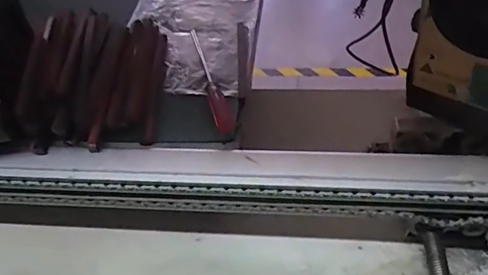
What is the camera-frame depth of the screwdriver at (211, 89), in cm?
63.3
